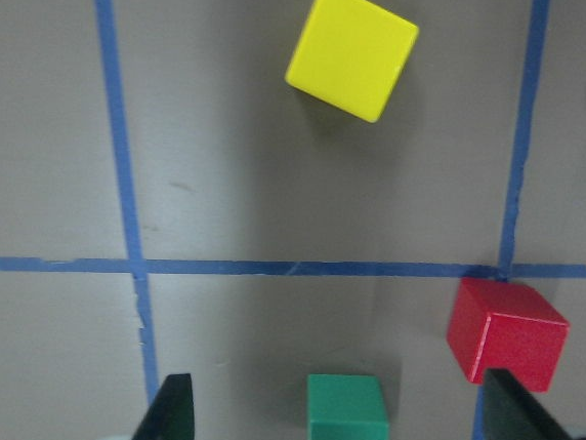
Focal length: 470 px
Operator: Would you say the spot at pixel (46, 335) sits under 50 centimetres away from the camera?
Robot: Yes.
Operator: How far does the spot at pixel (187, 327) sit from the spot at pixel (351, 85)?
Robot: Best guess: 20.1 centimetres.
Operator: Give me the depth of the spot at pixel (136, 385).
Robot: Estimated at 34.7 centimetres.
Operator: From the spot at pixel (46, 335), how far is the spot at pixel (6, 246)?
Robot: 6.9 centimetres or so.
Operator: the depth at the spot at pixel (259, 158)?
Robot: Approximately 29.4 centimetres.
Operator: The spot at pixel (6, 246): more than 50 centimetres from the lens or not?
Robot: No.
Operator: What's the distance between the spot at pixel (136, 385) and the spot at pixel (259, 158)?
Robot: Estimated: 19.0 centimetres.
